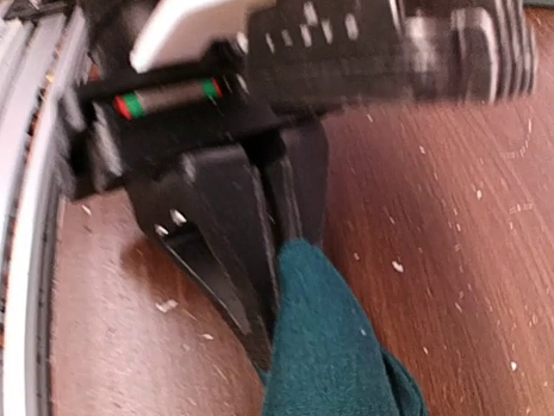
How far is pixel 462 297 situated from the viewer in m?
0.168

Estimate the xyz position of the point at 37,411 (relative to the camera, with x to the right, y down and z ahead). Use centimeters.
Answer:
(-9.8, 8.1, 13.0)

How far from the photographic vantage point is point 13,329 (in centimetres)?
14.6

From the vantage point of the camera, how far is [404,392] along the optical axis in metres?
0.138

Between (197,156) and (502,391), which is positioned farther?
(502,391)

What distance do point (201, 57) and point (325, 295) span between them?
0.078 meters

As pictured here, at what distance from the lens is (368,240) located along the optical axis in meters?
0.181

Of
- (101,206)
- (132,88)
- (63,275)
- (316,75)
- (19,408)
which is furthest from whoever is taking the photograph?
(101,206)

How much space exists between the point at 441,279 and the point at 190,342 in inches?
4.46

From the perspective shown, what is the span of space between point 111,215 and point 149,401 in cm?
8.7

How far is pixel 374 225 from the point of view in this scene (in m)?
0.185

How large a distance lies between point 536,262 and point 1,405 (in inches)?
10.31

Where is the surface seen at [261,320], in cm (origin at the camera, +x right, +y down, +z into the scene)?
(-0.5, 3.5, 12.3)

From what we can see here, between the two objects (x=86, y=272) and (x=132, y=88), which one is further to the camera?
(x=86, y=272)

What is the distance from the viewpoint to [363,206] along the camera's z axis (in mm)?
190

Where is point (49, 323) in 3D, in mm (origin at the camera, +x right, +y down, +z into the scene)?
(-99, 48, 152)

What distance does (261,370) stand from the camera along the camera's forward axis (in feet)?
0.452

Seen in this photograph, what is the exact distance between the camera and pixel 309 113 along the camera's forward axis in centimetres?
12.8

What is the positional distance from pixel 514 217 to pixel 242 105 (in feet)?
0.530

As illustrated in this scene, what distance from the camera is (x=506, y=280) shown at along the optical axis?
0.173 m

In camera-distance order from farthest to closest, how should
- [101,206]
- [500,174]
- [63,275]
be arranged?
[500,174] → [101,206] → [63,275]

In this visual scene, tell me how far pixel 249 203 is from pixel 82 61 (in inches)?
8.03

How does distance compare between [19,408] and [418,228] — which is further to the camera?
[418,228]
